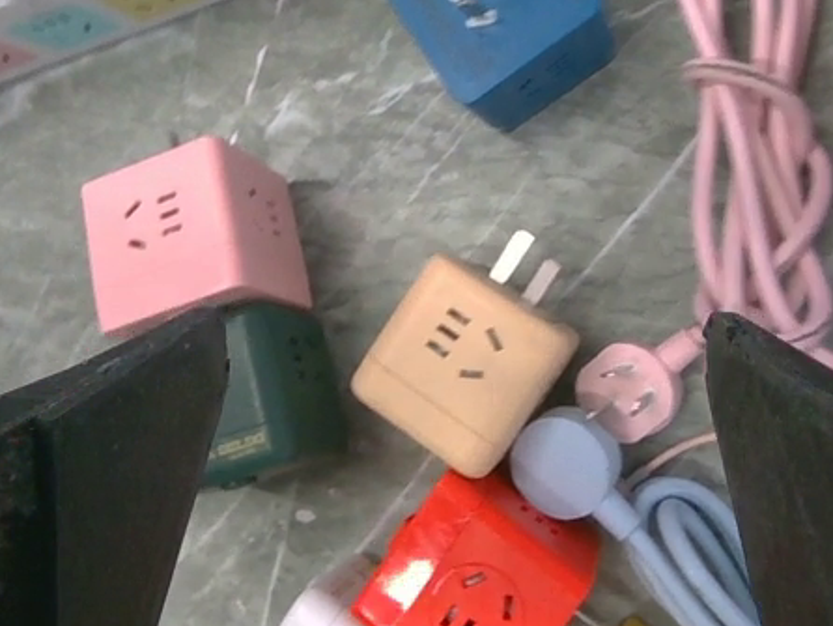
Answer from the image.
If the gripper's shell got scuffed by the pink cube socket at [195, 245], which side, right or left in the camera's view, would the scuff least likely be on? right
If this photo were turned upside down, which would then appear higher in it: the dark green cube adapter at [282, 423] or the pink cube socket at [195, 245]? the dark green cube adapter
